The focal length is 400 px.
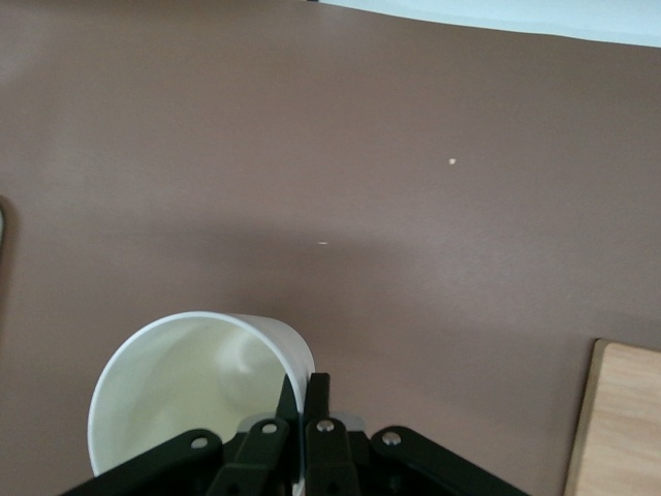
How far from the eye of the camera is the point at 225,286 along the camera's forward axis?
1.153ft

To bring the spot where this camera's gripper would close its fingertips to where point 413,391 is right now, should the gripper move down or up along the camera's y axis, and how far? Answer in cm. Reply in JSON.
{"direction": "down", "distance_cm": 5.7}

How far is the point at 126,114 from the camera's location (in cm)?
36.7

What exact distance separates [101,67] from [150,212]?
0.146 metres

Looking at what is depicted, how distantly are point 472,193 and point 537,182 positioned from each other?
5.2 centimetres

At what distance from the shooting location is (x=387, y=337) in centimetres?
33.2

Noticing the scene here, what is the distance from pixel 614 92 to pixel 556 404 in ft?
0.823

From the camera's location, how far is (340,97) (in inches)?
13.45

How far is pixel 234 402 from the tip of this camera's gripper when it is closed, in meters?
0.062

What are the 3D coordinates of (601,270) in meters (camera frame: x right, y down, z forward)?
(0.211, 0.016, 0.311)

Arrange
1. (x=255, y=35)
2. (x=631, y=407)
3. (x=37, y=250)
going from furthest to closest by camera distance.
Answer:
(x=37, y=250), (x=255, y=35), (x=631, y=407)

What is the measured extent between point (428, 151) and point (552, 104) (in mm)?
104

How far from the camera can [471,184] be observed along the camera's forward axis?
0.326 metres

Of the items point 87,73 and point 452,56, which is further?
point 87,73

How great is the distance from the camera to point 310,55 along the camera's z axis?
346 millimetres

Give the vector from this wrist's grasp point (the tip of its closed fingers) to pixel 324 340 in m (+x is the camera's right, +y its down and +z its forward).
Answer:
(0.004, 0.017, 0.175)

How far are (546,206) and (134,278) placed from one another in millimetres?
360

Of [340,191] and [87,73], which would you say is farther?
[87,73]

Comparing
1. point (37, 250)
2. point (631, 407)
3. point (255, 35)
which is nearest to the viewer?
point (631, 407)

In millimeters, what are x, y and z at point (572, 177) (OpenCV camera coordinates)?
(191, -58, 316)

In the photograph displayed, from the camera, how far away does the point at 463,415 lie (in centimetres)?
32.2

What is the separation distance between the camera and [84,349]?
368 mm

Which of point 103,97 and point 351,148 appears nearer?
point 351,148

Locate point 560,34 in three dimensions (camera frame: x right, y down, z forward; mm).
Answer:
(183, -174, 319)

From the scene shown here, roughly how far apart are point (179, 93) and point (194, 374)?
0.899 feet

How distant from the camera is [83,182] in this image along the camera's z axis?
37.2 centimetres

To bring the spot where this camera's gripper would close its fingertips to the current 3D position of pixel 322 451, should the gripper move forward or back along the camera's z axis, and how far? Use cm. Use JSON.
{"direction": "back", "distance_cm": 6.0}
